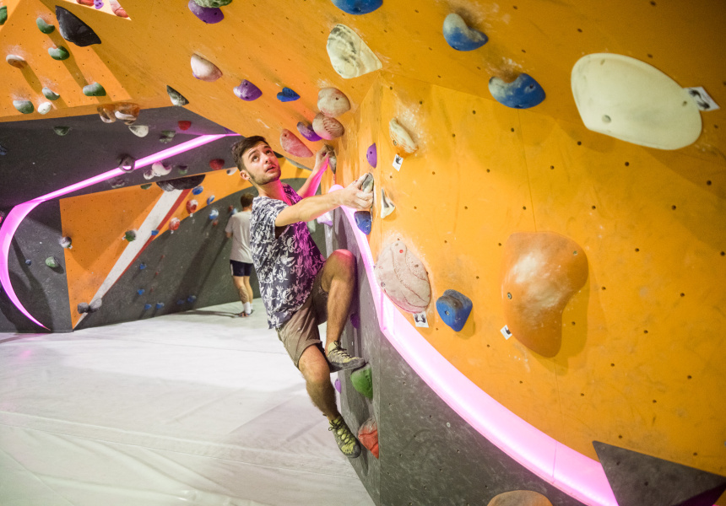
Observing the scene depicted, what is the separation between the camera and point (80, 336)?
15.4ft

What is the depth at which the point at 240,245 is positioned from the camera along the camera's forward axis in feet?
18.0

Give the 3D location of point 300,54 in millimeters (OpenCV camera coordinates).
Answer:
(-197, -630, 1558)

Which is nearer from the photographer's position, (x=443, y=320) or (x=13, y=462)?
(x=443, y=320)

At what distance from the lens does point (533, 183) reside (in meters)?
1.20

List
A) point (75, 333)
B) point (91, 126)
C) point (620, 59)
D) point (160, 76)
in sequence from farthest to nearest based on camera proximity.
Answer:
1. point (75, 333)
2. point (91, 126)
3. point (160, 76)
4. point (620, 59)

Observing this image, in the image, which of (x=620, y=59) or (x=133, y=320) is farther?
(x=133, y=320)

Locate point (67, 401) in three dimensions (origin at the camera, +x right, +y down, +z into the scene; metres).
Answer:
(-1.81, 0.91, 3.00)

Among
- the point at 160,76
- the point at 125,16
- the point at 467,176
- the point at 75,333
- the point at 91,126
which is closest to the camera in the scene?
the point at 467,176

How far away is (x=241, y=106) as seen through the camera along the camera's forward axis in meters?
2.31

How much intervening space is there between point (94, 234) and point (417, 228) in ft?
14.9

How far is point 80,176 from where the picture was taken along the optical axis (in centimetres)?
411

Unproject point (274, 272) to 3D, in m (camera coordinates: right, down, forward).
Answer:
(-0.36, 0.08, 2.01)

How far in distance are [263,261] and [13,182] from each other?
10.7 feet

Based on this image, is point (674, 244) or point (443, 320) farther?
point (443, 320)

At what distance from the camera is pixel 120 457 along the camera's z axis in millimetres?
2330

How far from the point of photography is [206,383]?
10.7 ft

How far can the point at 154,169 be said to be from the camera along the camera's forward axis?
4.16 metres

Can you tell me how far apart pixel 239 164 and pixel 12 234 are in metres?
3.87

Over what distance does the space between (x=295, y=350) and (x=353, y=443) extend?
0.43m

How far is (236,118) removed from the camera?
2.56 meters

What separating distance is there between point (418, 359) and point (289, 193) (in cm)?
118

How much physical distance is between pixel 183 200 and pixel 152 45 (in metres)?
3.52
